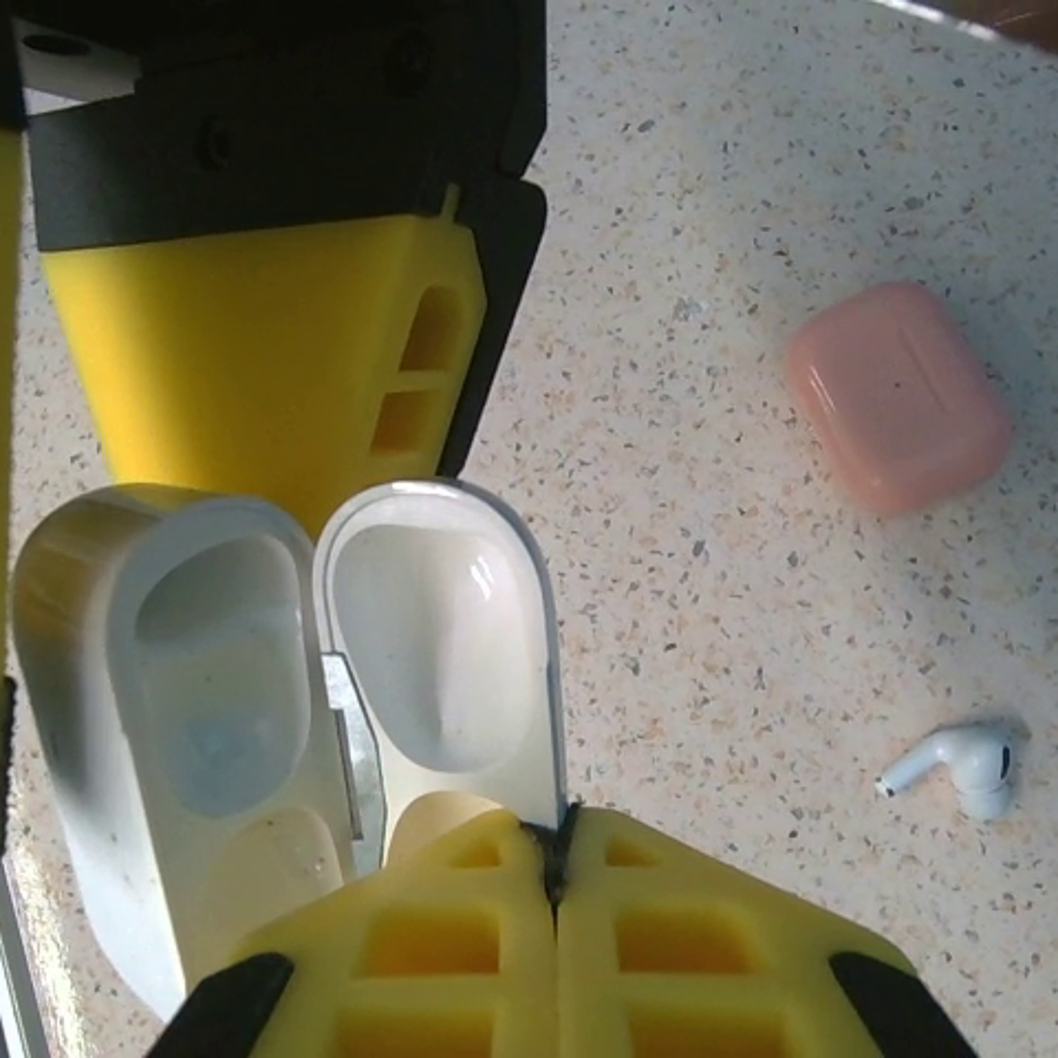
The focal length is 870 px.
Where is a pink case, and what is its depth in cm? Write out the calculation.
Location: (898, 397)
Edge pixels: (845, 300), (949, 494)
Span in the image = sqrt((949 - 845)^2 + (494 - 300)^2) = 220 px
Real span ≈ 5.8 cm
Distance from the camera = focal length * real span / span in the image = 870 * 5.8 / 220 = 22.9 cm
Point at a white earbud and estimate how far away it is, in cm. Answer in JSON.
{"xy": [975, 750], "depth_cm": 21.2}
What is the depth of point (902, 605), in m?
0.233
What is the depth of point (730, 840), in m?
0.235
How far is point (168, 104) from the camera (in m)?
0.089
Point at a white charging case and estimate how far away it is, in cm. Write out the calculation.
Location: (265, 715)
Edge pixels: (52, 775), (557, 641)
Span in the image = sqrt((557 - 52)^2 + (775 - 641)^2) = 522 px
Real span ≈ 4.9 cm
Distance from the camera = focal length * real span / span in the image = 870 * 4.9 / 522 = 8.2 cm
